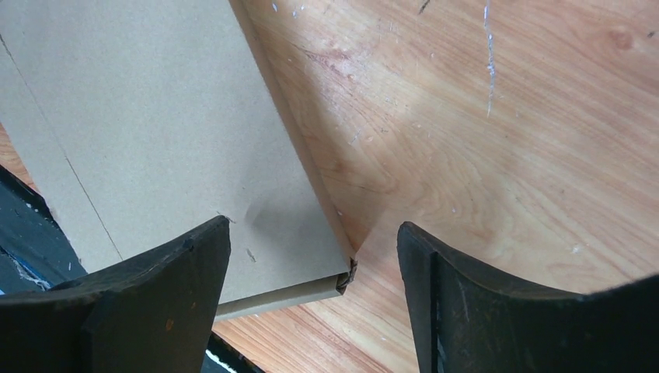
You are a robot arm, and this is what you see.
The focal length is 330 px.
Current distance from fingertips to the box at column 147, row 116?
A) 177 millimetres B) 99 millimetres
B)
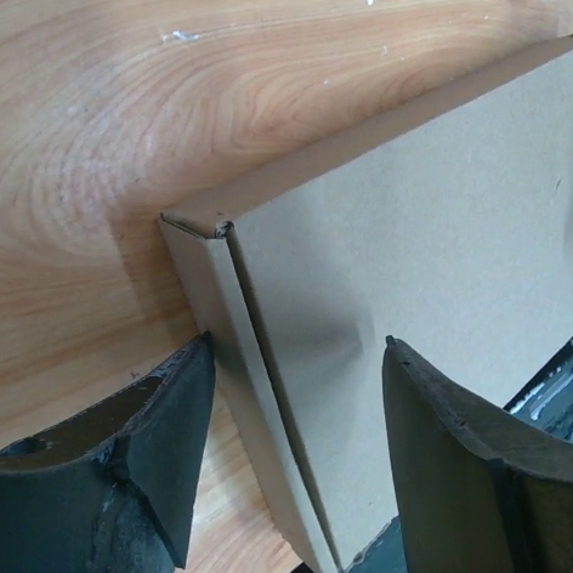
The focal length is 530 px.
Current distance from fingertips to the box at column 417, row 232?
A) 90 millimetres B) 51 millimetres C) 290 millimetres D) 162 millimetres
B)
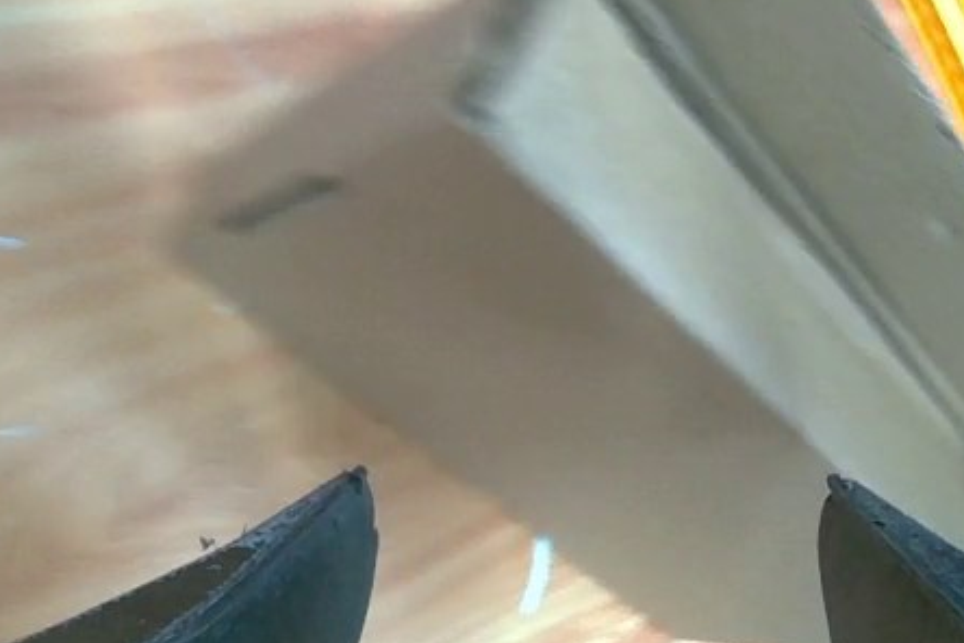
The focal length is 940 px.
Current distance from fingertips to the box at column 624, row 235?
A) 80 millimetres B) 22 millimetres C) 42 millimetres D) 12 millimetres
C)
